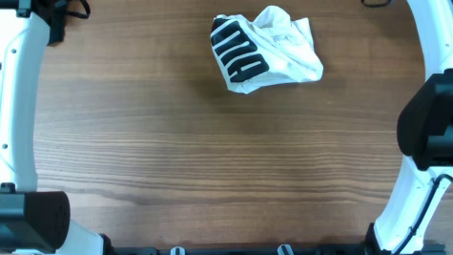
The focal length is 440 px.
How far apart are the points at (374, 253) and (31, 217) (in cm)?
53.1
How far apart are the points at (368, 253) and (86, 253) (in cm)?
43.9
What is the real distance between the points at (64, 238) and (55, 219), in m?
0.037
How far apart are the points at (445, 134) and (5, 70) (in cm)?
48.7
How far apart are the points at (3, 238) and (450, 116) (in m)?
0.505
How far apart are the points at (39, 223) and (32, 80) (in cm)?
14.5
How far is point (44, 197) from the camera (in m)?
0.433
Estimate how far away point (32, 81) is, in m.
0.453
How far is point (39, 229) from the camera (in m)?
0.422
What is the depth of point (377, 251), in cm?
69.0
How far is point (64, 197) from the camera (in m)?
0.487
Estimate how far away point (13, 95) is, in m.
0.419
